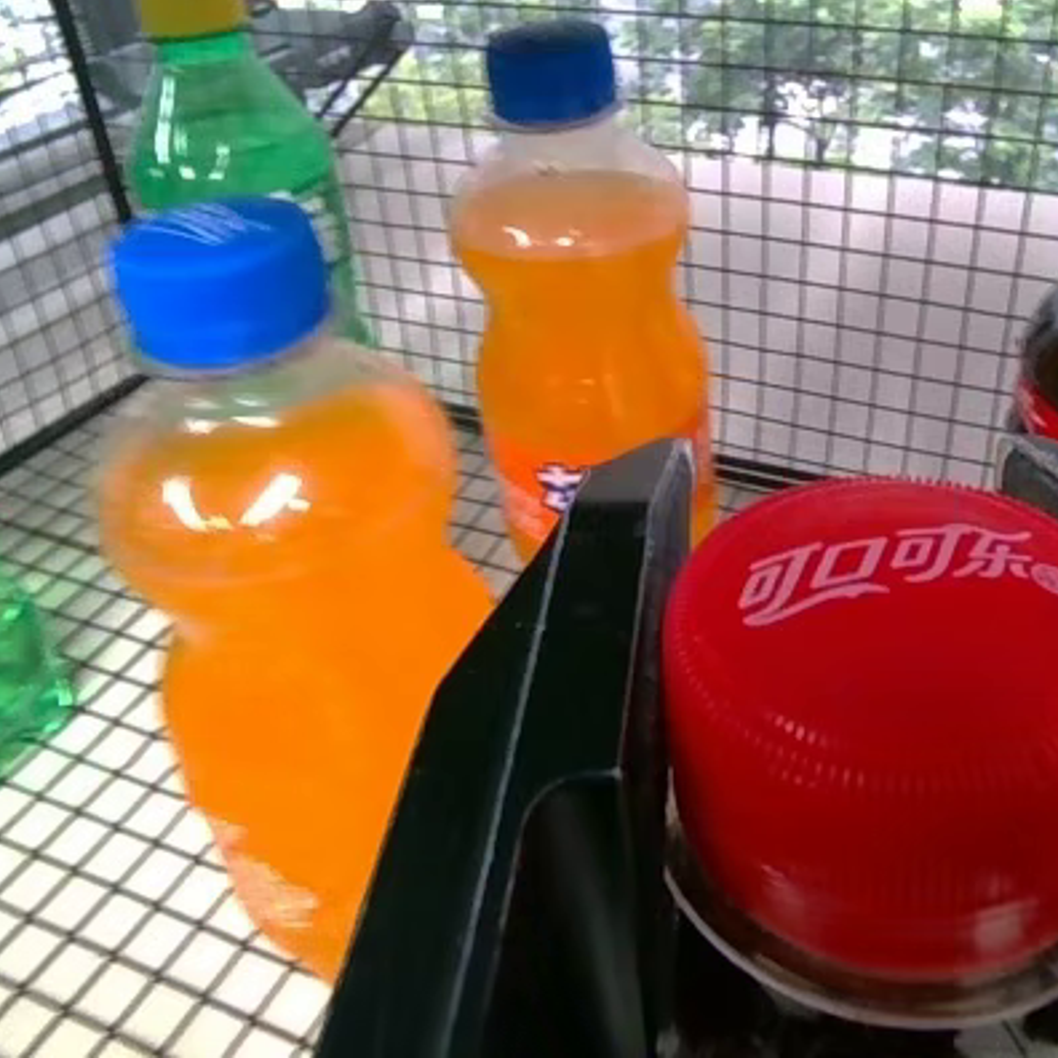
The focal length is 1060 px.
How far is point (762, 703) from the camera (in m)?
0.062
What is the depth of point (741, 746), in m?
0.061
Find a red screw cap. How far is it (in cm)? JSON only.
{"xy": [909, 687], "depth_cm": 6.1}
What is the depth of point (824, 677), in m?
0.063
